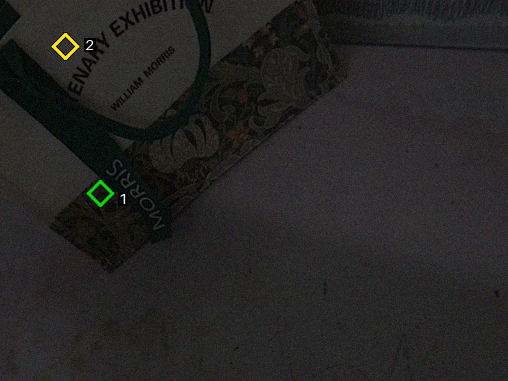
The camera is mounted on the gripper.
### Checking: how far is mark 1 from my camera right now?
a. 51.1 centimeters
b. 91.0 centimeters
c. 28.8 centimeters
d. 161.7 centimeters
a

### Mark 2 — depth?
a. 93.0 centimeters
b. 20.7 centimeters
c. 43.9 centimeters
c

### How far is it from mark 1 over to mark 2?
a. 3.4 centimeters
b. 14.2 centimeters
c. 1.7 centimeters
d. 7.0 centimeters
b

